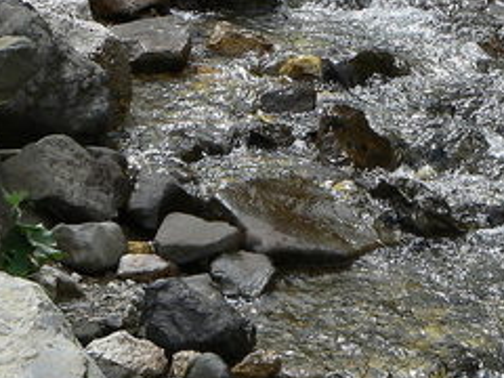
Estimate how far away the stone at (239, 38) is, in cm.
890.2
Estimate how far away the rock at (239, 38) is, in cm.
890.2
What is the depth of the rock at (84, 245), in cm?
695.0
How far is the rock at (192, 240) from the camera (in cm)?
695.0
